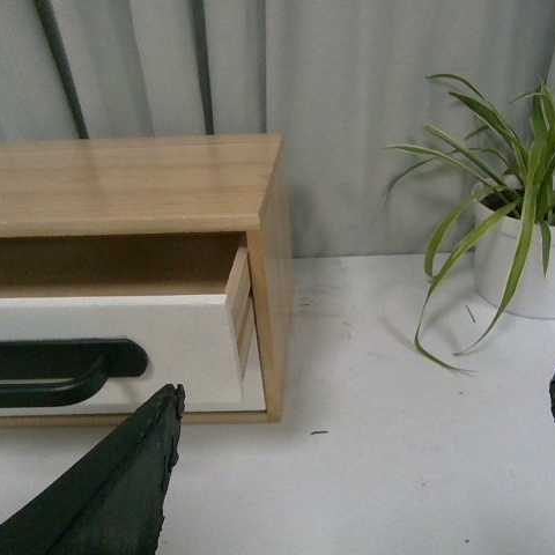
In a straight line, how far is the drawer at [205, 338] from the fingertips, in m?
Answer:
0.171 meters.
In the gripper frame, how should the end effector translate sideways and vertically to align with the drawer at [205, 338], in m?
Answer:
0.068 meters left, 0.086 meters down.
